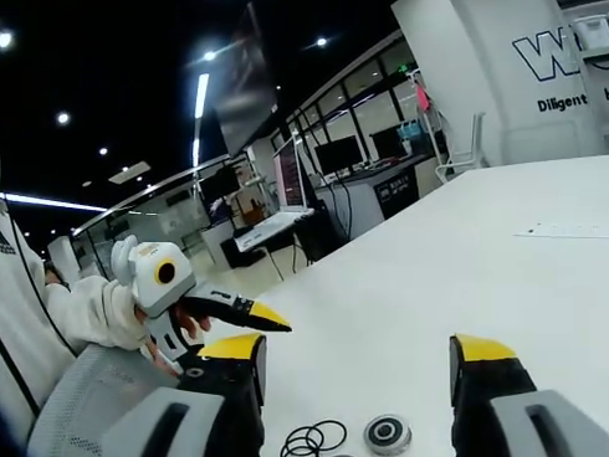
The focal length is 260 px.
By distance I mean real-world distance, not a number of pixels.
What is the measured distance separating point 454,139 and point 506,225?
214.0 centimetres

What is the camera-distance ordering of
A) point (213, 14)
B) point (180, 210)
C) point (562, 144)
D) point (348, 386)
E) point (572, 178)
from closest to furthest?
1. point (348, 386)
2. point (572, 178)
3. point (562, 144)
4. point (213, 14)
5. point (180, 210)

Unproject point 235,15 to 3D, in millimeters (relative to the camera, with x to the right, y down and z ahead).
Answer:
(-812, -2091, 1946)

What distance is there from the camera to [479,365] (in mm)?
96

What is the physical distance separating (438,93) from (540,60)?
1.110 metres

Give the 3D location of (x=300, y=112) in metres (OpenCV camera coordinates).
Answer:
(-0.142, -2.232, 4.761)

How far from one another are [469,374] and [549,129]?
1231 mm

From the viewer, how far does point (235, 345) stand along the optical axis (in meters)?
0.138

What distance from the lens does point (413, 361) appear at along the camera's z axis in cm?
26.2

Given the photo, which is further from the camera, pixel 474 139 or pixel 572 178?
pixel 474 139

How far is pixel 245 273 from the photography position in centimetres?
354.1

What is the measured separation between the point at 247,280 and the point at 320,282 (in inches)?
111.22

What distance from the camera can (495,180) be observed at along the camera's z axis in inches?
28.09

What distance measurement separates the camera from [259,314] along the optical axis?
10.36 inches

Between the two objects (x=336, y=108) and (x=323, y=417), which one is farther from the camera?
(x=336, y=108)

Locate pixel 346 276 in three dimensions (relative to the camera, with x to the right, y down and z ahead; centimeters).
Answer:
(8.9, 10.5, 56.3)

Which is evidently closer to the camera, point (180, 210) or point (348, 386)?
point (348, 386)

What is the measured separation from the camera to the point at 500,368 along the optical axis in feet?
0.289

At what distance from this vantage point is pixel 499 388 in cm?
7.5

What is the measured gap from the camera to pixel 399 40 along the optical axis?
9.308ft

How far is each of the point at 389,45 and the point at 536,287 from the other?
3938 millimetres

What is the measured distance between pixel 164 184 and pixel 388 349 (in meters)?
5.670

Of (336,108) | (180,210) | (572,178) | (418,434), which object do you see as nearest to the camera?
(418,434)
